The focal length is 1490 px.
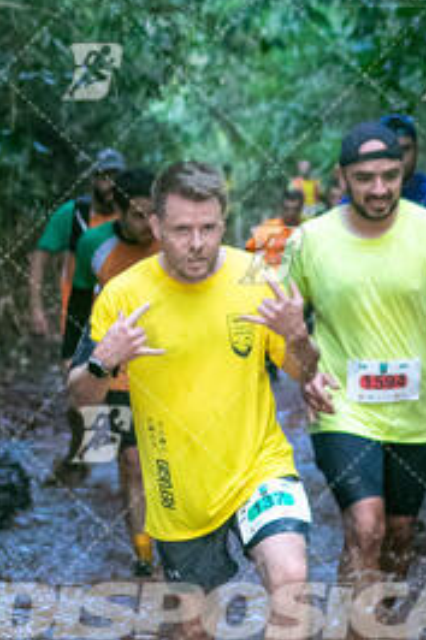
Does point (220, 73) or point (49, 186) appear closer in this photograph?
point (49, 186)

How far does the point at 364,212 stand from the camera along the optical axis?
5.55m

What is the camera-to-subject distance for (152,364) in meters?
4.78

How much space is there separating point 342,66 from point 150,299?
9.89m

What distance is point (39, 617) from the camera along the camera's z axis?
22.6ft

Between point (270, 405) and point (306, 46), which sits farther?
point (306, 46)

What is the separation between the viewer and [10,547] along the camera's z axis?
797 cm

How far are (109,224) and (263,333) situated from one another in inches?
108

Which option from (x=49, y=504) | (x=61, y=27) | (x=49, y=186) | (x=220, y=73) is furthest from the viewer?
(x=220, y=73)

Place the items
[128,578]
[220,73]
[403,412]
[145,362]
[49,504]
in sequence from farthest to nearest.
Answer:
[220,73]
[49,504]
[128,578]
[403,412]
[145,362]

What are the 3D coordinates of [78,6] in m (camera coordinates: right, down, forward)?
(-0.94, -2.19, 10.79)

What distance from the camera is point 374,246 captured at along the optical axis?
5.62 m

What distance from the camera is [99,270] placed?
7.21 meters

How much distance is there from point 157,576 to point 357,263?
7.94ft

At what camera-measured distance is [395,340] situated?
18.5ft

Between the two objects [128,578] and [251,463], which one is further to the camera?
[128,578]

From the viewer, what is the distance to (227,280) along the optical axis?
4.83 metres

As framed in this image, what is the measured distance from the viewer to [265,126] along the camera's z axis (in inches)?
797

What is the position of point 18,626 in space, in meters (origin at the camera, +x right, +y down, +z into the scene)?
(-0.90, 1.41, 6.77)

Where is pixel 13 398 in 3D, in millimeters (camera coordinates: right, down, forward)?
(-1657, 651, 12417)

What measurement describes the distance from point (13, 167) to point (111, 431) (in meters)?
4.69

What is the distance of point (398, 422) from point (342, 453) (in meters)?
0.28

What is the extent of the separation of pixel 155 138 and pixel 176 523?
13.4 m
